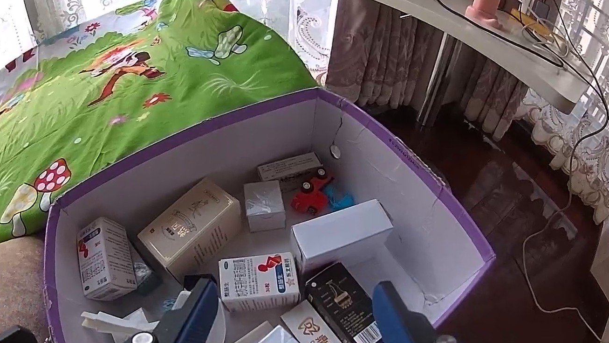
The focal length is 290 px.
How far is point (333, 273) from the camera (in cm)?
24.9
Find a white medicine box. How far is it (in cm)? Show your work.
Position in the image: (264, 205)
Endpoints: (261, 182), (267, 229)
Apparent span = √((267 - 261)² + (229 - 182)²) = 47 px
Physical span ≈ 5.2 cm
Depth = focal length × physical span / apparent span = 290 × 5.2 / 47 = 32.1 cm
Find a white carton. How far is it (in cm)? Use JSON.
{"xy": [106, 270], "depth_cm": 20.3}
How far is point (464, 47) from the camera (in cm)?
89.1
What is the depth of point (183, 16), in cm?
40.6
